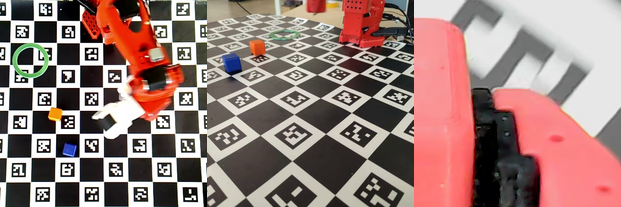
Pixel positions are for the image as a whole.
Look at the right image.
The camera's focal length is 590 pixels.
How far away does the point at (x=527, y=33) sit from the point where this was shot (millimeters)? It's roughly 220 millimeters from the lens.
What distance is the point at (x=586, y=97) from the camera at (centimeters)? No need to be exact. 23 centimeters from the camera.
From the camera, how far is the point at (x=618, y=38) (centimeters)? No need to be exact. Approximately 22 centimeters.
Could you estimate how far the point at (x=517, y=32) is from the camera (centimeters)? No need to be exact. Close to 22 centimeters.
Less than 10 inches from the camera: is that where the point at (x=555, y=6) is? Yes.
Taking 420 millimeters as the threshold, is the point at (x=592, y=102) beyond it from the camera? No.
